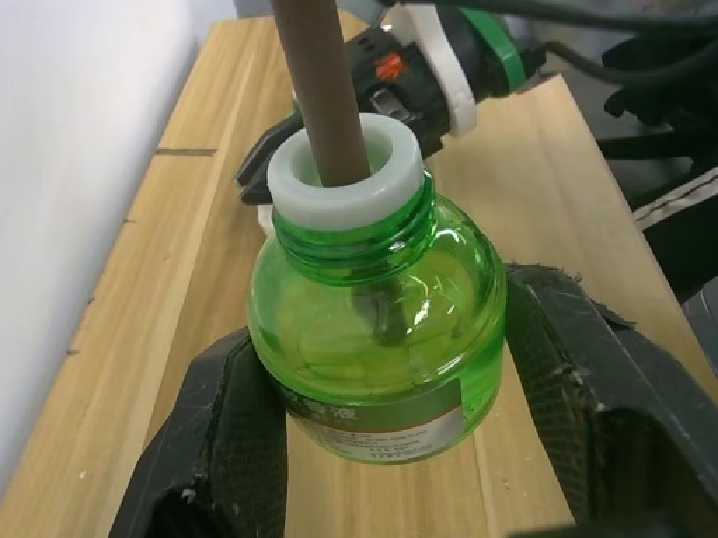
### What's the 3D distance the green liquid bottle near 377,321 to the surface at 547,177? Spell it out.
thirty centimetres

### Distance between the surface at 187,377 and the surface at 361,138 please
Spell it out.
four centimetres

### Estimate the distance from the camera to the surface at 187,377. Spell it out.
eight centimetres

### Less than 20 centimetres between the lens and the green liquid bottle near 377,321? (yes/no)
yes

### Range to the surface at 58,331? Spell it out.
thirty centimetres

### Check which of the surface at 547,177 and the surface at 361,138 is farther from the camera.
the surface at 547,177

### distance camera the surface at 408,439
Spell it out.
nine centimetres

